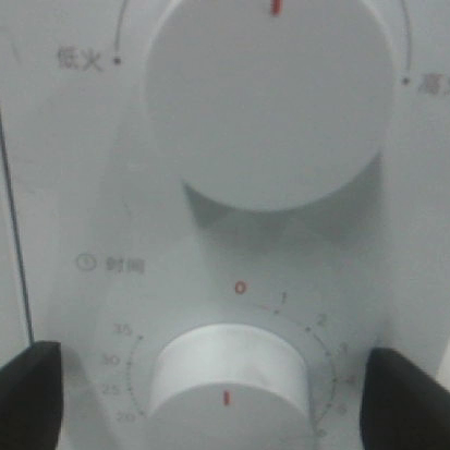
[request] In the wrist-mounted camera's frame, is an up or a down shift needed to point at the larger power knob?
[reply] Nudge it up.
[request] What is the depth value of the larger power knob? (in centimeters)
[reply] The larger power knob sits about 7.6 cm away.
